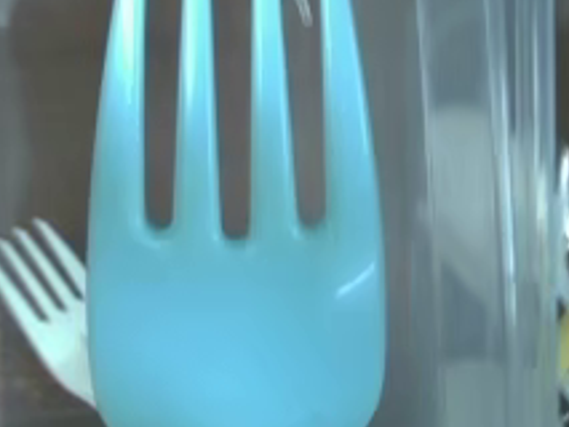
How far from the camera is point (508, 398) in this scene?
30.7 centimetres

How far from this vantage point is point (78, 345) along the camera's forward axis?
271mm

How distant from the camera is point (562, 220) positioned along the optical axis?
305 millimetres

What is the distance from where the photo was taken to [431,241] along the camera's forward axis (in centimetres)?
30.0

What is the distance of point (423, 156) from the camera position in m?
0.300

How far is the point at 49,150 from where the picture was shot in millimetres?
271

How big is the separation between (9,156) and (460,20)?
0.158 metres

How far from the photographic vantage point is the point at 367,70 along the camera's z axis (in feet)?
0.964

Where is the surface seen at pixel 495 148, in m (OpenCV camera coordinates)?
(0.073, -0.023, 0.304)

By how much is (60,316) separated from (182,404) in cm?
18.8

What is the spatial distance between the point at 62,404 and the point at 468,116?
0.166m

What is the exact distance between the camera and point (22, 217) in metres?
0.268

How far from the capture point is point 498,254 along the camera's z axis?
0.306m

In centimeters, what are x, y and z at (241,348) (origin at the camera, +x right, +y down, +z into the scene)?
(-0.5, 1.4, 9.3)

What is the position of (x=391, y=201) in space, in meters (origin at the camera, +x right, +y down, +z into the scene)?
(0.036, -0.004, 0.298)
